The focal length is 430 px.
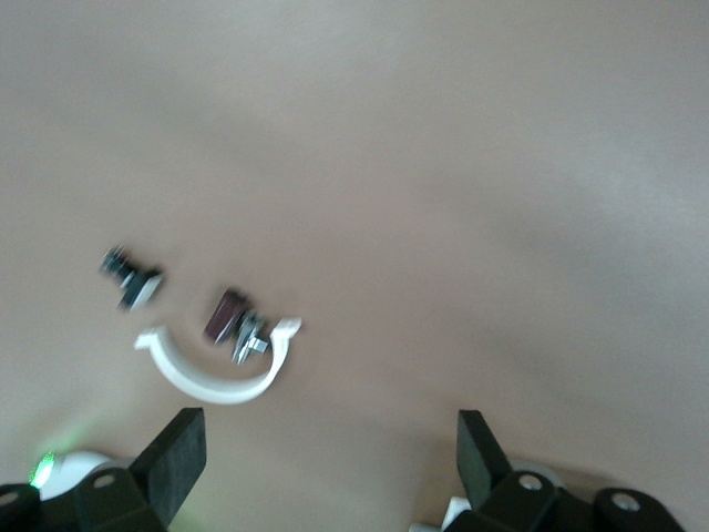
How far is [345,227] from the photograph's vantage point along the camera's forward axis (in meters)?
0.44

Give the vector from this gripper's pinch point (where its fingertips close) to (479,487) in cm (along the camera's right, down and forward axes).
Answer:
(4.6, 0.1, -3.9)

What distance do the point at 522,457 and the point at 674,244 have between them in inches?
11.28

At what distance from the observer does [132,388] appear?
0.56 m

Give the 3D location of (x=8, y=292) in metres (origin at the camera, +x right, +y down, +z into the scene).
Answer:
(-0.436, 0.026, 0.531)

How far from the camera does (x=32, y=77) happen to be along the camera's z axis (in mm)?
428

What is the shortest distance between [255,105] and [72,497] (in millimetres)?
371

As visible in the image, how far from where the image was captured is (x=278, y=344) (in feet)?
1.55

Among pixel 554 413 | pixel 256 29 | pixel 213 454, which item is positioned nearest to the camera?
pixel 256 29

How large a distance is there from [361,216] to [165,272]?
9.31 inches

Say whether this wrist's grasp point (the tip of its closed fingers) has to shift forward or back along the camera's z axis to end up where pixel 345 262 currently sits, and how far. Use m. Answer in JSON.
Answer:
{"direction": "forward", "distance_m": 0.286}

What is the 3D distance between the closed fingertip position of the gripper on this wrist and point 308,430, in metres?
0.40

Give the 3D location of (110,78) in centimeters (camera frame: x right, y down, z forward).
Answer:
(-24.3, -18.9, 41.7)

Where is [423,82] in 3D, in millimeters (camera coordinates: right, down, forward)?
(58, -166, 377)

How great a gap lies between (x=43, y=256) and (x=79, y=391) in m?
0.19

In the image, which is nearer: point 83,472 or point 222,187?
point 222,187

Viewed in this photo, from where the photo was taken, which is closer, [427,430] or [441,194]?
[441,194]

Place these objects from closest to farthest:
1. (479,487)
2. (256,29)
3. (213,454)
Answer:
(479,487) < (256,29) < (213,454)

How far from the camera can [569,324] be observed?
437mm

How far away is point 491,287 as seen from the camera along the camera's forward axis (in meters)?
0.44

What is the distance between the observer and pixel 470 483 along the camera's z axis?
0.13m

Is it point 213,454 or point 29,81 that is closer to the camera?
point 29,81

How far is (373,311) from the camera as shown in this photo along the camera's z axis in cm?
46.5

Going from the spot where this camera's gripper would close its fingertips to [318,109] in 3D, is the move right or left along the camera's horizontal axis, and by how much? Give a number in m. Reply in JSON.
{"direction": "left", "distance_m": 0.026}

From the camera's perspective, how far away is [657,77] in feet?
1.15

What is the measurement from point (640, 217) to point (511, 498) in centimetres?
38.1

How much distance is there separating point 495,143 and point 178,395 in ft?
1.57
